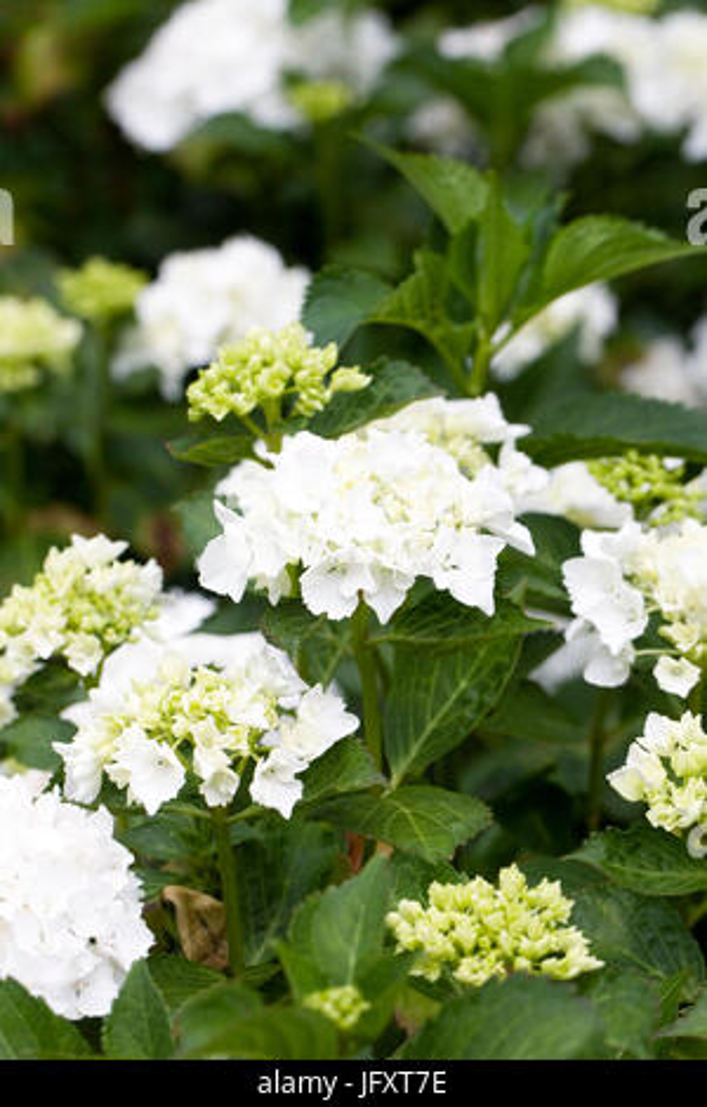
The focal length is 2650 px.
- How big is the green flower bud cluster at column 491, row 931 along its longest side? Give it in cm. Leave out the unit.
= 8.5
